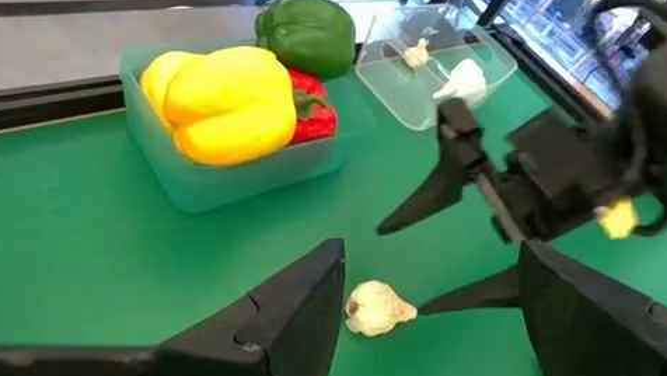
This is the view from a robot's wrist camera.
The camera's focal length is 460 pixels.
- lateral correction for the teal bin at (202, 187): left
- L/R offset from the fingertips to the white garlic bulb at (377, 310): left: 1.0 centimetres
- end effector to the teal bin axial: 20.9 centimetres
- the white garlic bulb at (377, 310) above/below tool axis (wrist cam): down: 15.0 centimetres
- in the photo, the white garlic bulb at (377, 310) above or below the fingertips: below
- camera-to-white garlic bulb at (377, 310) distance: 33.9 centimetres
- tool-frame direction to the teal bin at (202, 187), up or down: down
